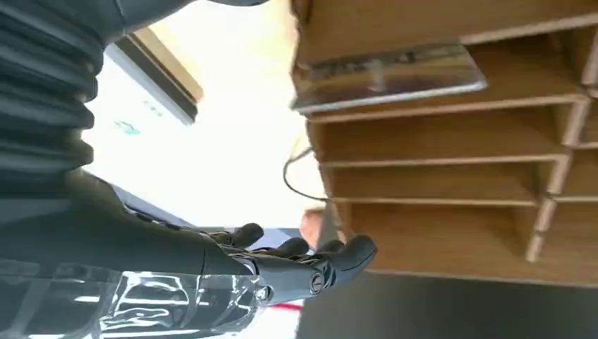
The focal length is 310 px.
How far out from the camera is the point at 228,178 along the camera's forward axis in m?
0.459

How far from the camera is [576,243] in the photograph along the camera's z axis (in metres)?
0.171

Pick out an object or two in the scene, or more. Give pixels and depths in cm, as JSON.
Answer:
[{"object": "shiny card", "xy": [388, 74], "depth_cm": 9.9}, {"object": "sensor", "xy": [161, 83], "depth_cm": 24.8}]

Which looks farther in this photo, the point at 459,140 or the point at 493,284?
the point at 493,284

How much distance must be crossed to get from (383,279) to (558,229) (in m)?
0.135

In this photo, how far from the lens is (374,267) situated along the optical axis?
19.8 centimetres

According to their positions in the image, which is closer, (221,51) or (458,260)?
(458,260)

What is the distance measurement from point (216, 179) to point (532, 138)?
1.326 ft

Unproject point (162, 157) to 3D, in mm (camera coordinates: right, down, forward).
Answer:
(-186, -20, 414)

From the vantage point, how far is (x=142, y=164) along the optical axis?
1.452ft

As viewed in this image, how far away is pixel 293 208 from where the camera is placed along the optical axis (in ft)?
1.817

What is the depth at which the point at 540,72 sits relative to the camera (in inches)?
4.59

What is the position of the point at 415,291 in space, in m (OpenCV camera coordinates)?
(0.097, 0.100, 0.254)

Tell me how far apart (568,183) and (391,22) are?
4.36 inches

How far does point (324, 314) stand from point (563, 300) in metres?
0.178

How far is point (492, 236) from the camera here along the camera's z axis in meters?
0.186

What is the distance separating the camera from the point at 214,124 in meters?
0.331

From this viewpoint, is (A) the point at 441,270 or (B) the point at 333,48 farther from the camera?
(A) the point at 441,270
